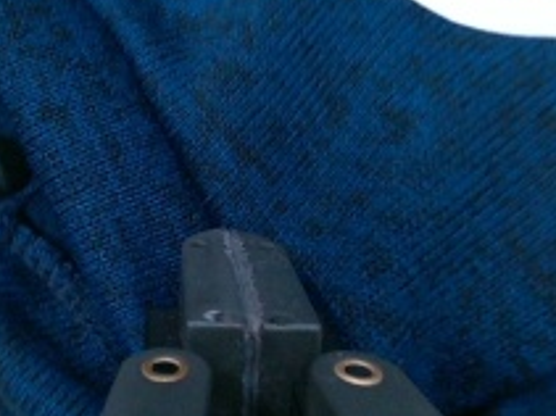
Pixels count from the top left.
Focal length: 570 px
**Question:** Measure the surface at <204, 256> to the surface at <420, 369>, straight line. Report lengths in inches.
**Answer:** about 1.6 inches

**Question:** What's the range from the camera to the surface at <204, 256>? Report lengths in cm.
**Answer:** about 9.2 centimeters

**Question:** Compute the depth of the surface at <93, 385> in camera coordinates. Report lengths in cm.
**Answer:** about 9.6 centimeters

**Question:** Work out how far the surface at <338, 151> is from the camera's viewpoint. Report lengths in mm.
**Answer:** about 110 millimeters

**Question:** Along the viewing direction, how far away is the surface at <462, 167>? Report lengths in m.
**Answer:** about 0.122 meters

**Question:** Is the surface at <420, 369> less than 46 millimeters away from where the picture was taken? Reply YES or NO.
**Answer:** NO

